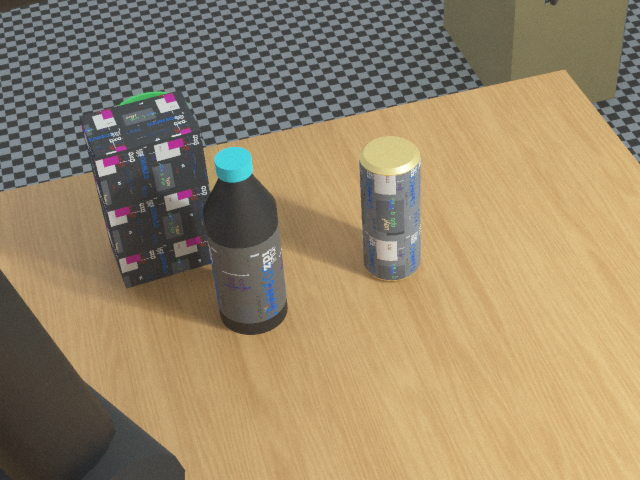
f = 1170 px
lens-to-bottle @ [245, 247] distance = 97.4 cm
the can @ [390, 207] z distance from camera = 101.9 cm
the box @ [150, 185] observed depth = 103.2 cm
